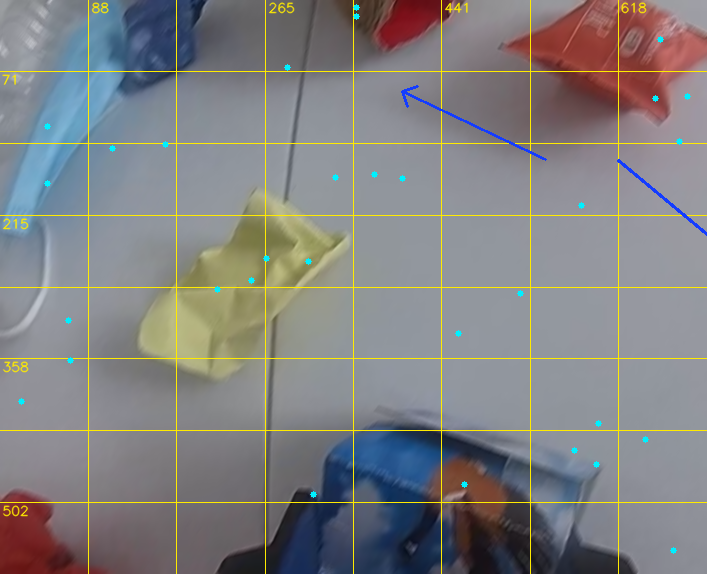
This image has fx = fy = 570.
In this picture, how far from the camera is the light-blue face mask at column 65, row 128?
22.4 cm.
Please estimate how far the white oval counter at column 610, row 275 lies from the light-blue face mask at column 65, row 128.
22.7 cm.
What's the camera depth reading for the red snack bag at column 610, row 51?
15.4 cm.
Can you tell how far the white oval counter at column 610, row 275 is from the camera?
15.0 cm.
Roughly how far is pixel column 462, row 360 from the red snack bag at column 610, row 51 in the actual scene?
10.8 cm.
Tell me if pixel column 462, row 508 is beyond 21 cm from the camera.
No.
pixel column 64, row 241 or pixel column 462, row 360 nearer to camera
Pixel column 462, row 360.
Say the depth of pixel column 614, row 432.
13.2 cm.
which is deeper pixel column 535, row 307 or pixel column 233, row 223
Pixel column 233, row 223.
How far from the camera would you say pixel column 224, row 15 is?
26.5 cm.
